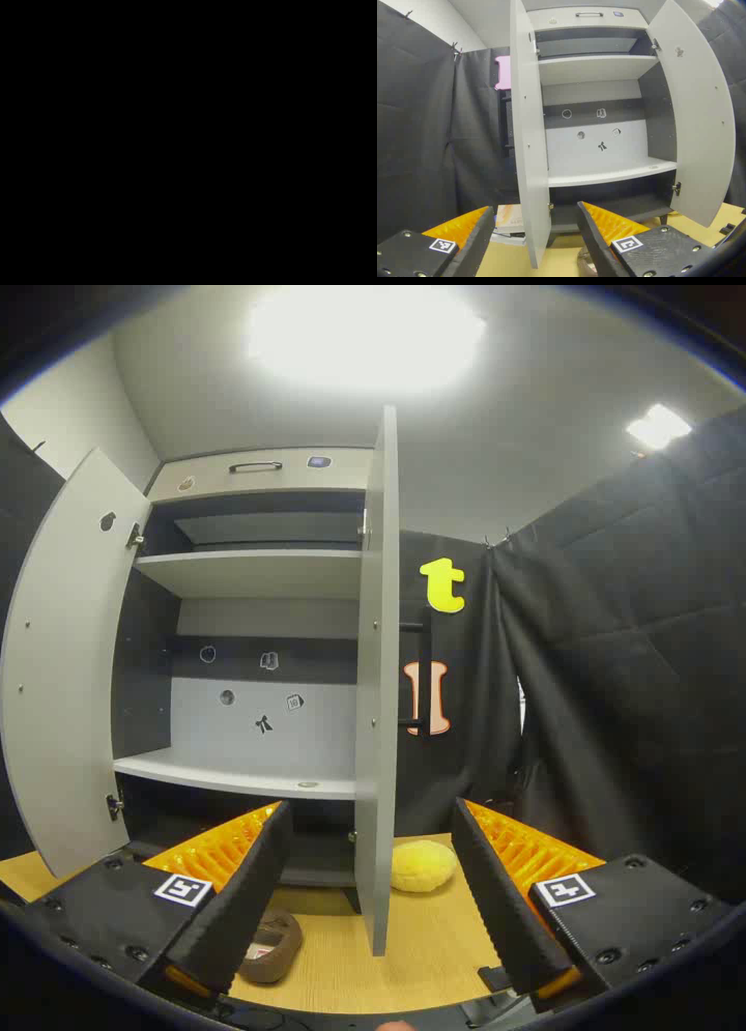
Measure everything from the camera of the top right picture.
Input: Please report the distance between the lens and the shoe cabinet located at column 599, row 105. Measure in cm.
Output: About 76.9 centimetres.
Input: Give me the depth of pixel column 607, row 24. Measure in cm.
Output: About 50.5 centimetres.
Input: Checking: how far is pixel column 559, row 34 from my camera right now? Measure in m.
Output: About 0.588 metres.
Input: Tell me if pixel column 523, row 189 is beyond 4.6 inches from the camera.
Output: Yes.
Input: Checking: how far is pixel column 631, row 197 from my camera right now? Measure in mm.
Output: About 722 millimetres.
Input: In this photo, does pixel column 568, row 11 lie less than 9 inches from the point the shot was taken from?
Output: No.
